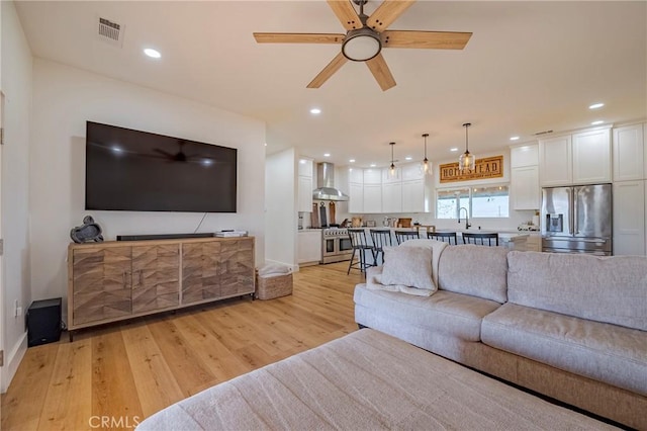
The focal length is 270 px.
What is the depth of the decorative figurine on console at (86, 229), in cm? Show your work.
Endpoints: (69, 232), (102, 232)
Real size ≈ 32.1 cm
Size in pixels = 102 - 69 = 33 px
Depth = focal length · real size / size in pixels = 270 · 32.1 / 33 = 262.6 cm
